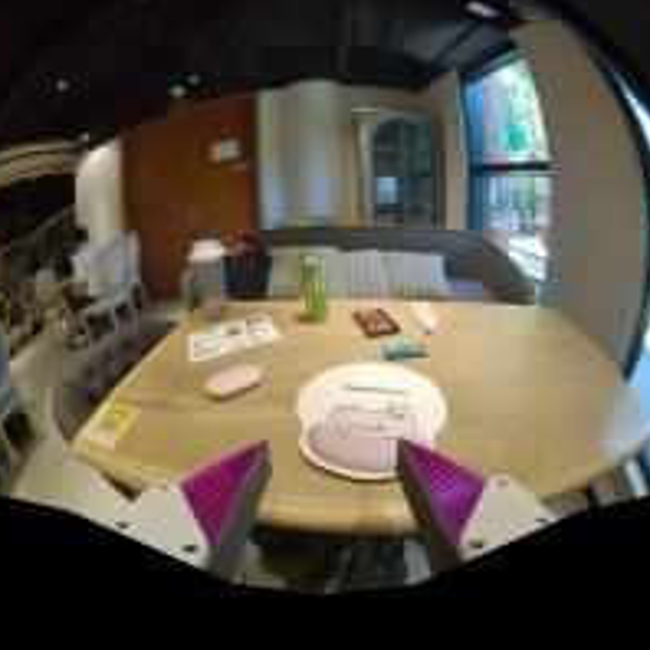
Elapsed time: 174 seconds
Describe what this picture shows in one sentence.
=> A two-jawed gripper points toward a wooden table holding several small items, with a cushioned sofa behind it in what looks like a café.
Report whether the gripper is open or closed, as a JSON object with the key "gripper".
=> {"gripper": "open"}
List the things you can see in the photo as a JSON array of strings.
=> ["wooden table", "white mat with a pink cartoon animal", "pink oval case", "green cylindrical container", "clear tumbler with a white lid", "black and red flat box", "small teal cylinder", "small white object", "printed sheet", "yellow and white card", "sofa", "striped cushions", "dark bag", "wooden door", "cabinet", "window", "chairs", "seated person"]
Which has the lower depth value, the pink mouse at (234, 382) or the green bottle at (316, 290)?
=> the pink mouse
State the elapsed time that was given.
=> The elapsed time is 174 seconds.
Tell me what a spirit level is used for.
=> A spirit level is used to check whether a surface is perfectly horizontal or vertical.
